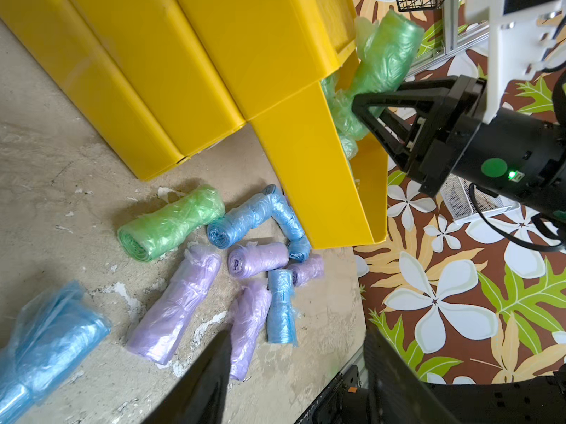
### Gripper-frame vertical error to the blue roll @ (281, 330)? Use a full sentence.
In the tool frame, the vertical correction needed to align with the blue roll @ (281, 330) is 0.212 m down.

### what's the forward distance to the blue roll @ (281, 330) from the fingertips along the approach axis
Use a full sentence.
For the fingertips to be even with the blue roll @ (281, 330), the arm must advance 0.168 m.

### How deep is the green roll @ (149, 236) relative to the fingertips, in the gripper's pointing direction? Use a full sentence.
The axial distance from the jaws to the green roll @ (149, 236) is 0.117 m.

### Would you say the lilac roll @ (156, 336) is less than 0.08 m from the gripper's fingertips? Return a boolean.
false

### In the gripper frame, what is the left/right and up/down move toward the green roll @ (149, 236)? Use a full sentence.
To line the gripper up with the green roll @ (149, 236) in its own frame, it should move 0.136 m left and 0.028 m down.

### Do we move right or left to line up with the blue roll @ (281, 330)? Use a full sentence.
Horizontally, the blue roll @ (281, 330) is offset from the gripper to the left.

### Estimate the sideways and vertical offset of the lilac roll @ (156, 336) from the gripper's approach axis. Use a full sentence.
In gripper coordinates, pointing the fingers straight at the lilac roll @ (156, 336) calls for a shift of 0.124 m left and 0.095 m down.

